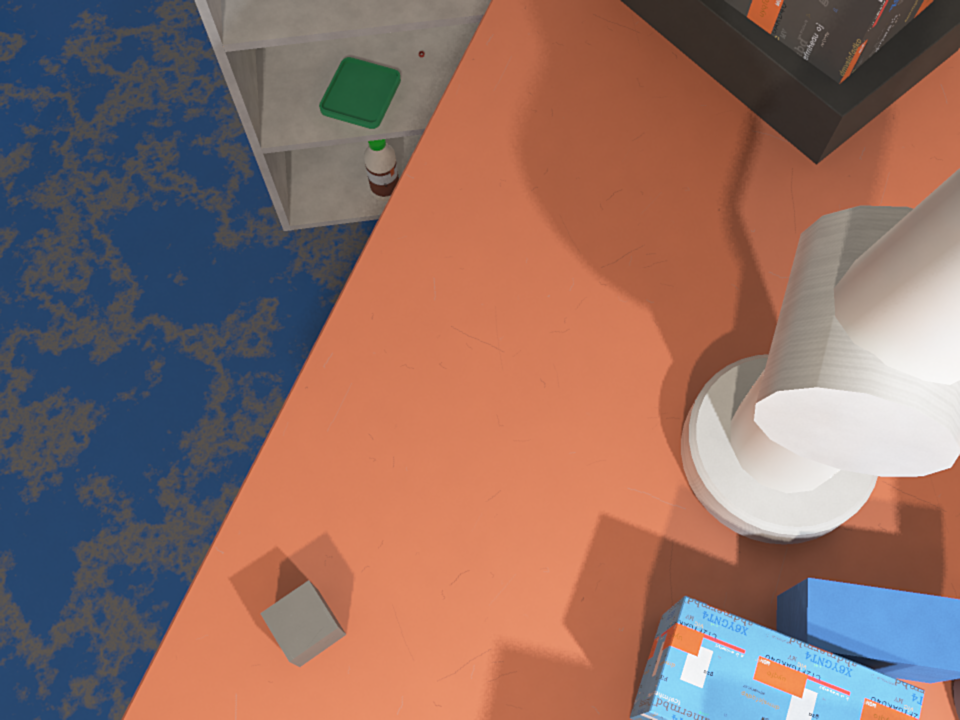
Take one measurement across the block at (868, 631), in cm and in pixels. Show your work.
True span ≈ 4.4 cm
Edges: (864, 665), (875, 587)
Span in the image = sqrt((875 - 864)^2 + (665 - 587)^2) = 79 px
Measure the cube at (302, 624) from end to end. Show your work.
True span ≈ 3.9 cm
Edges: (284, 597), (321, 651)
Span in the image = sqrt((321 - 284)^2 + (651 - 597)^2) = 65 px
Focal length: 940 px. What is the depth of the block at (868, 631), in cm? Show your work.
Depth = focal length * true span / span in the image = 940 * 4.4 / 79 = 52.4 cm
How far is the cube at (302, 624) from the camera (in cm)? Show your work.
Depth = focal length * true span / span in the image = 940 * 3.9 / 65 = 56.4 cm
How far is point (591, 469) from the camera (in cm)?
62.6
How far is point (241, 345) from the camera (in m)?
1.64
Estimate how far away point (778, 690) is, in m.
0.50
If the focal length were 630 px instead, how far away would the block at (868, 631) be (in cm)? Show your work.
Depth = focal length * true span / span in the image = 630 * 4.4 / 79 = 35.1 cm
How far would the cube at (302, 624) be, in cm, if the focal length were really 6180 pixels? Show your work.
Depth = focal length * true span / span in the image = 6180 * 3.9 / 65 = 370.8 cm
